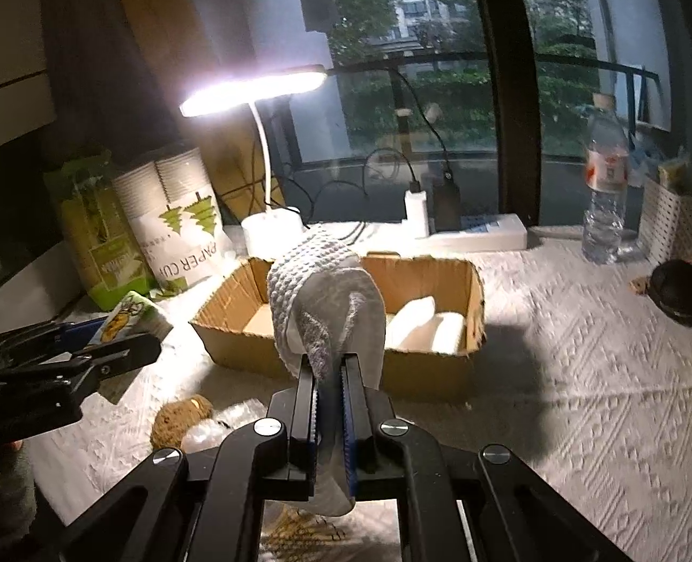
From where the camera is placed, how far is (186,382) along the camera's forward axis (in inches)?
12.30

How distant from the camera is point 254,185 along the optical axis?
1.918 ft

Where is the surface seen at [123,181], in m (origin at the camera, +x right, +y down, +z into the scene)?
(-0.312, -0.141, 0.374)

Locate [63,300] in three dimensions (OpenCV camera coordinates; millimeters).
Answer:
(-588, 45, 504)

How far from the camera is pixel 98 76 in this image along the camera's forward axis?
40.2 centimetres

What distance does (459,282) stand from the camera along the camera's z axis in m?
0.316

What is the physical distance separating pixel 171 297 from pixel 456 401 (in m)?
0.432

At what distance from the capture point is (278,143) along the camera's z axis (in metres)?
0.576

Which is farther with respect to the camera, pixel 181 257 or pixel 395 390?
pixel 181 257

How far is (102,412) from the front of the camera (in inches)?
10.97

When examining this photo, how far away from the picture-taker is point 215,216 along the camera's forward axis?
46.7cm

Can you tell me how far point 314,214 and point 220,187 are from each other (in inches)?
7.52

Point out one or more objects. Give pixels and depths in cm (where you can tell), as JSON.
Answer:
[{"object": "water bottle", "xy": [606, 183]}, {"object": "white textured cloth", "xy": [317, 296], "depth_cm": 13.1}]

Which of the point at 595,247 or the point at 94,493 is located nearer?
the point at 94,493

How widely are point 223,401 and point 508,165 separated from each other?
0.532 metres

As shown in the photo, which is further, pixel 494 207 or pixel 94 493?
pixel 494 207

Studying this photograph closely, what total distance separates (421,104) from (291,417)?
574mm

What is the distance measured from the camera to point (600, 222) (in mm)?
334
